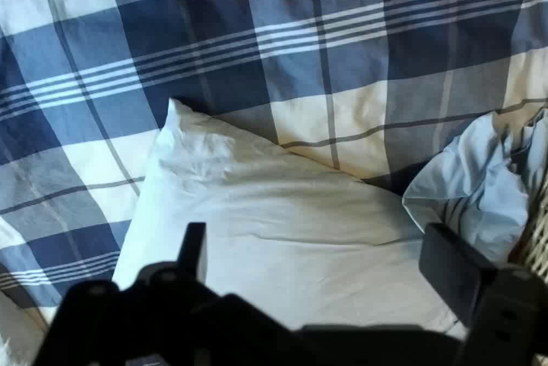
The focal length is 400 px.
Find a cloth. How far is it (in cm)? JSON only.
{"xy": [471, 191], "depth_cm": 61.9}
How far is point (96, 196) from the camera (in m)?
0.628
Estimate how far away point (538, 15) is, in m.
0.483
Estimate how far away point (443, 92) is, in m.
0.535
